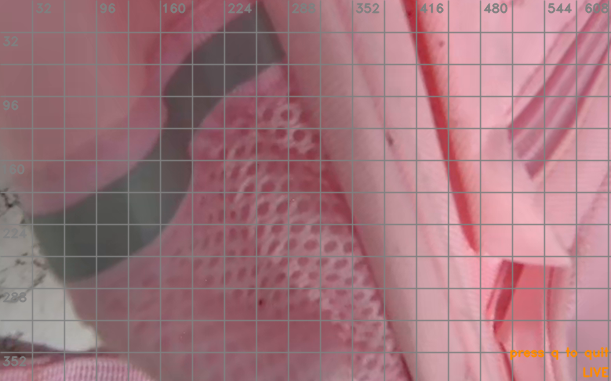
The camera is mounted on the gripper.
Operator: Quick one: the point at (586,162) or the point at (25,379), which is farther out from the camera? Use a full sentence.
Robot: Of the two, the point at (25,379) and the point at (586,162), the farther is the point at (586,162).
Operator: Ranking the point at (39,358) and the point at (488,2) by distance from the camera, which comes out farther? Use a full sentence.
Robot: Of the pair the point at (39,358) and the point at (488,2), the one farther out is the point at (39,358).
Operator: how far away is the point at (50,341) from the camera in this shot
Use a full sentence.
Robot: In this image, the depth of the point at (50,341) is roughly 13 cm.
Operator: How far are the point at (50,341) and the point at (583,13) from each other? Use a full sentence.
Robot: The distance of the point at (50,341) from the point at (583,13) is about 16 cm.
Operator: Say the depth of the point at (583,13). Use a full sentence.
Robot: Along the camera's viewing axis, the point at (583,13) is 15 cm out.
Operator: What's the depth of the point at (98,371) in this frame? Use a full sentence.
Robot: The camera sees the point at (98,371) at a depth of 14 cm.
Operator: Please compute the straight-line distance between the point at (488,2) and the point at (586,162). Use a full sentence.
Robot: A string stretched from the point at (488,2) to the point at (586,162) would measure 7 cm.
